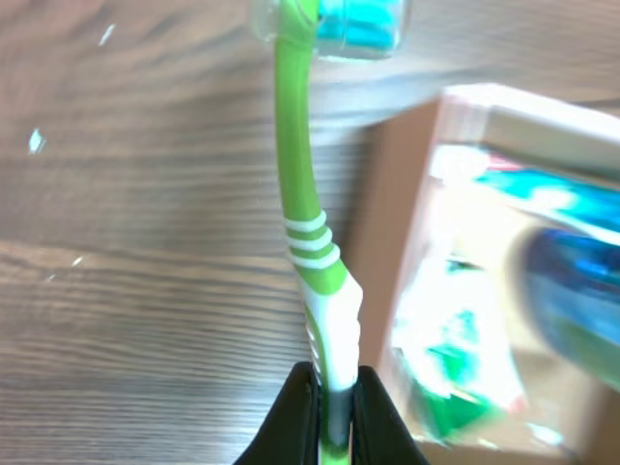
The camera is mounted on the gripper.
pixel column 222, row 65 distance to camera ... 21.5 cm
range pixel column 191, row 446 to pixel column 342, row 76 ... 22.2 cm
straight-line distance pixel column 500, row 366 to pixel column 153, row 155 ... 21.3 cm
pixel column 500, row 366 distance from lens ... 21.8 cm
